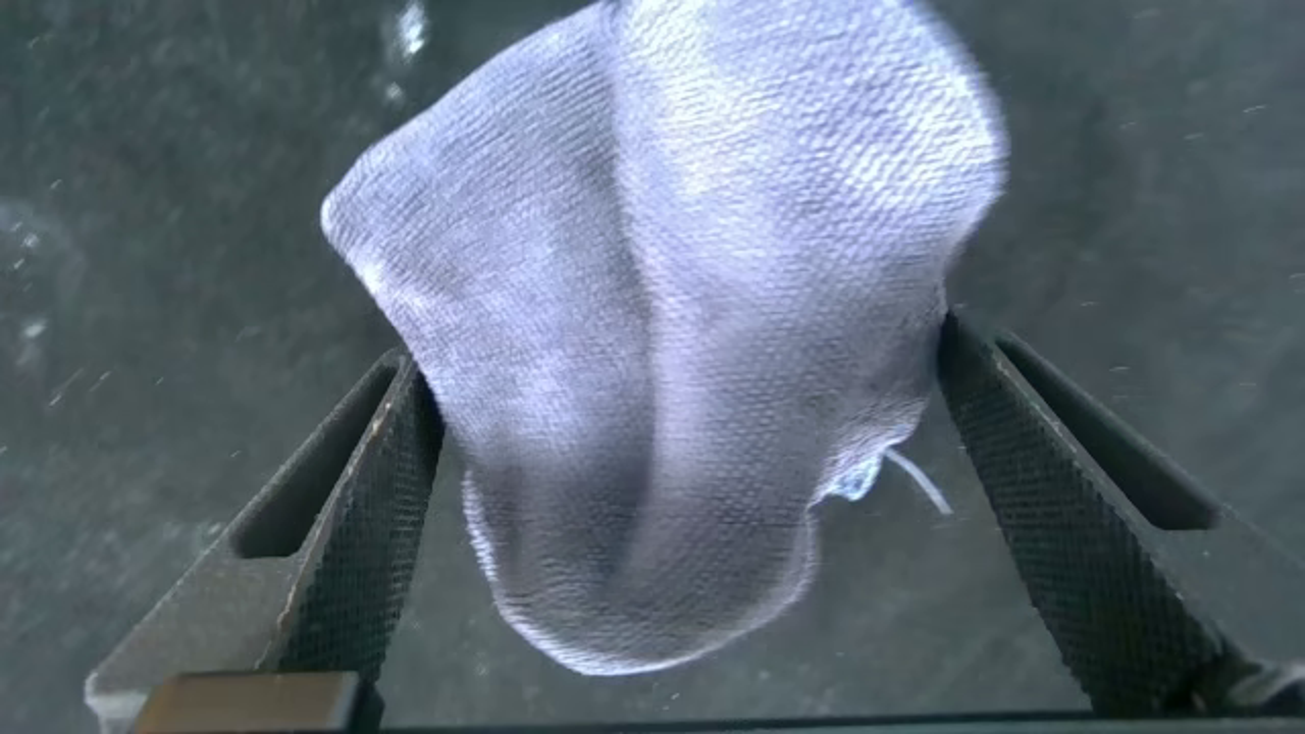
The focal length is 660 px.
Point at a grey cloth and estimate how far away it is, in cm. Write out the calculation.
Position in the image: (649, 233)
Edges: (447, 422), (1002, 166)
Apparent span = sqrt((1002 - 447)**2 + (422 - 166)**2) = 611 px
Actual span ~ 8.2 cm
Distance from the camera = focal length * actual span / apparent span = 660 * 8.2 / 611 = 8.9 cm
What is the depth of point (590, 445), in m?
0.094
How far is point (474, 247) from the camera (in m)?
0.091
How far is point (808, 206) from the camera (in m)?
0.077
